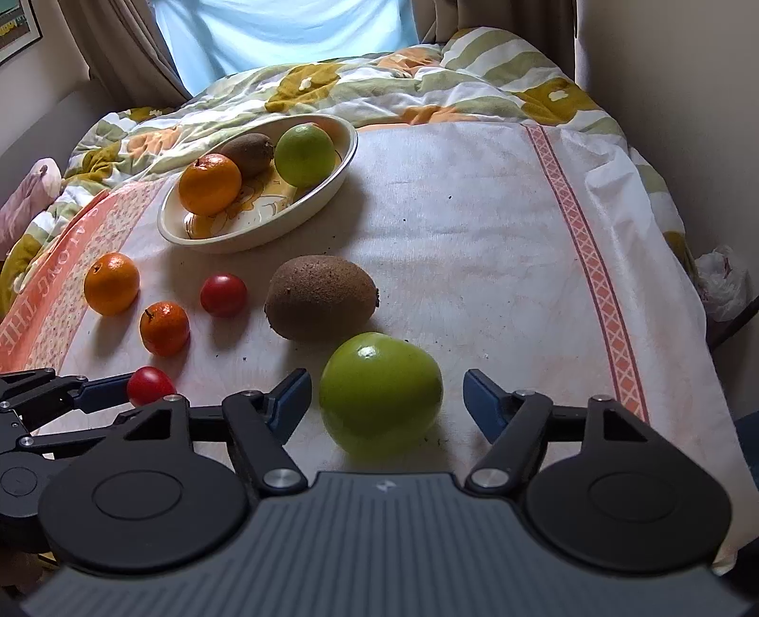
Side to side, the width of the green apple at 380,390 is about 4.5 centimeters.
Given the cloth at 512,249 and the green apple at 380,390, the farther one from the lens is the cloth.
